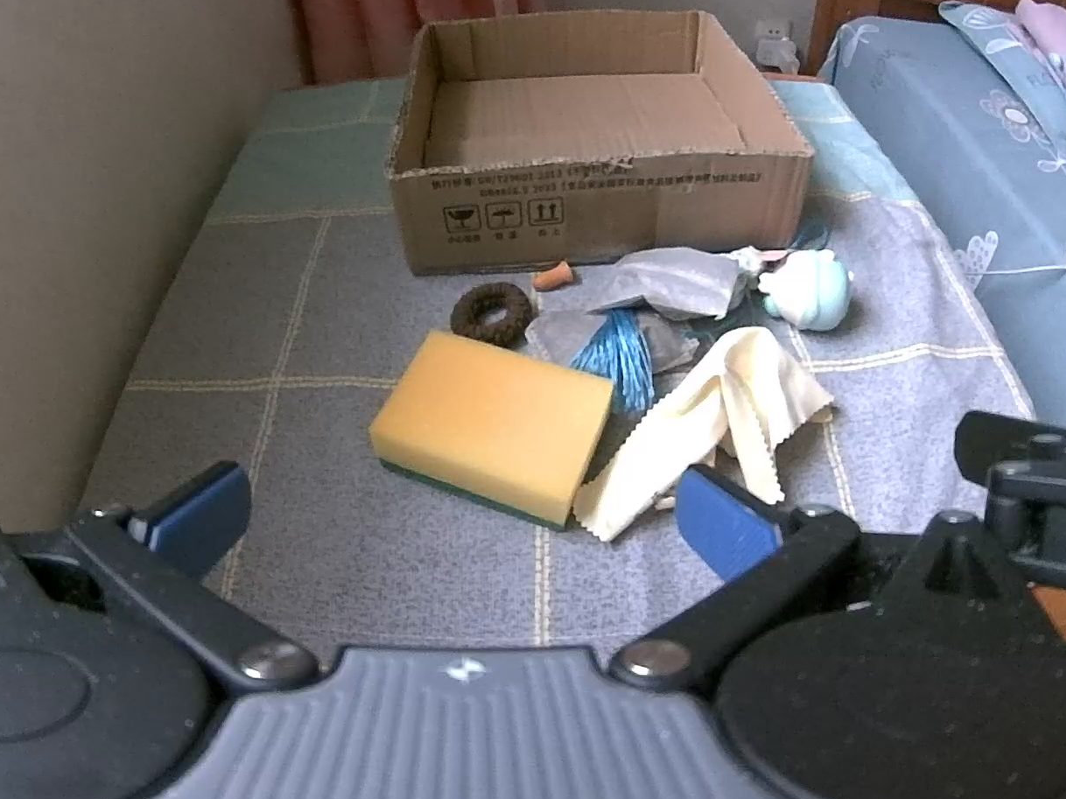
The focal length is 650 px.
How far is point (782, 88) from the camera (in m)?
0.563
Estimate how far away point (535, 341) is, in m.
0.370
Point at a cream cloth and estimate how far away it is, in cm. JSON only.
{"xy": [746, 395], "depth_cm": 29.6}
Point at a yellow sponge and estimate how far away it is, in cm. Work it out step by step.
Location: (488, 423)
Opposite edges: (394, 389), (589, 456)
Apparent span = √((589 - 394)² + (456 - 389)²) = 206 px
True span ≈ 10.2 cm
Depth = focal length · true span / apparent span = 650 · 10.2 / 206 = 32.2 cm
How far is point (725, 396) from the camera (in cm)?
28.3
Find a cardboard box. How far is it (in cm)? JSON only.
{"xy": [571, 135], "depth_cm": 50.3}
